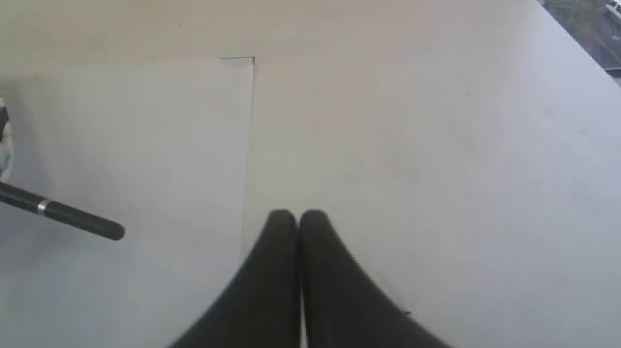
Operator: How far past the fingertips, in the pointing direction, is the paper near x=138, y=145? Use cm.
Robot: approx. 26.2 centimetres
Operator: How much more forward travel do the fingers need to be level with the brush handle near x=30, y=202? Use cm.
Robot: approx. 14.9 centimetres
Operator: Tell me the sideways offset of the brush handle near x=30, y=202 relative to the end effector. Use cm.
Robot: left by 14.2 centimetres
